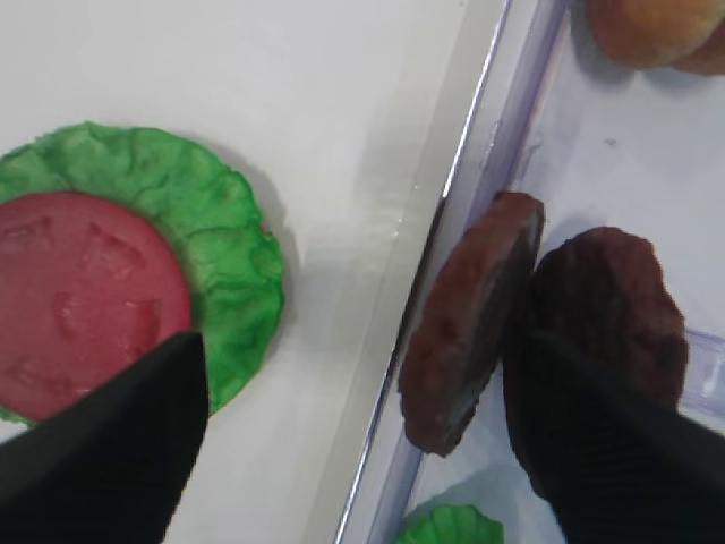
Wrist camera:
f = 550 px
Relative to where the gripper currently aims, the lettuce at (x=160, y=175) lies seven centimetres left and two centimetres up.
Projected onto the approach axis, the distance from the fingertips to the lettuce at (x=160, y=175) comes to nine centimetres.
